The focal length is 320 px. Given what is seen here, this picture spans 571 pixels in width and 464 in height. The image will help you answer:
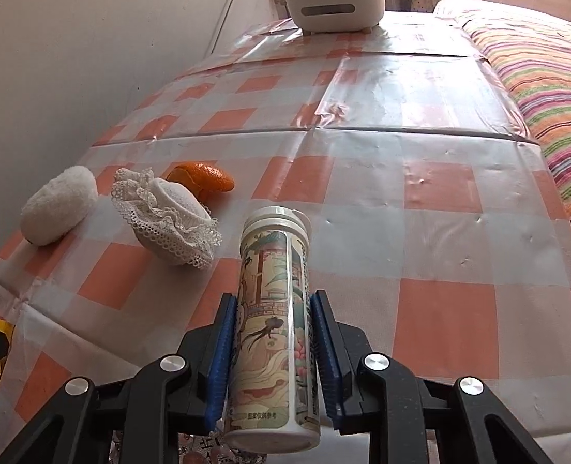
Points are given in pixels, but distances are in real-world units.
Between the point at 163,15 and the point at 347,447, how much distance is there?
97.4 centimetres

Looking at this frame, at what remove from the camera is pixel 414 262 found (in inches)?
6.82

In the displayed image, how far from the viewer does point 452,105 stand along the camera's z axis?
11.20 inches

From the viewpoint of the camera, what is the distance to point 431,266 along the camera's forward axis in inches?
6.64

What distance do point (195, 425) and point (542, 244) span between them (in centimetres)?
21.2

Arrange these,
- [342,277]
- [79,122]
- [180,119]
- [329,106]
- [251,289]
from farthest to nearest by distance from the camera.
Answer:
[79,122], [180,119], [329,106], [342,277], [251,289]

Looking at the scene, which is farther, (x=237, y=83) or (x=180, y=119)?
(x=237, y=83)

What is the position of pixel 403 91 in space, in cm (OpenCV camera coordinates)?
(13.6, -15.9, 32.3)

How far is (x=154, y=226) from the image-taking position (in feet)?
0.541

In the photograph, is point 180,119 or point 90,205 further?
point 180,119

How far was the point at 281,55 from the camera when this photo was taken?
502 millimetres

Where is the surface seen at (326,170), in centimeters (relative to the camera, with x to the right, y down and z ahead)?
(3.3, -4.8, 24.7)

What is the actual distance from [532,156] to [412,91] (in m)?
0.161

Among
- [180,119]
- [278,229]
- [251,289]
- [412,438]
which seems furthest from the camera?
[180,119]

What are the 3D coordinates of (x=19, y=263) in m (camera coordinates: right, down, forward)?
(-0.287, 0.036, 0.255)

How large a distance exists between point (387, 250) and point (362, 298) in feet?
0.118

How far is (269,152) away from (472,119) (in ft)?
0.675

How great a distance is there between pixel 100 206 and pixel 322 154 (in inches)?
8.87

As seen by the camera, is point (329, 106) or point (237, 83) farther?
point (237, 83)

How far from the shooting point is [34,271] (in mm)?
239

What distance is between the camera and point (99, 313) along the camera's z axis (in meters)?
0.191

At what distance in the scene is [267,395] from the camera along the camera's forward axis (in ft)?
0.266

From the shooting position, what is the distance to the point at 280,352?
0.091m
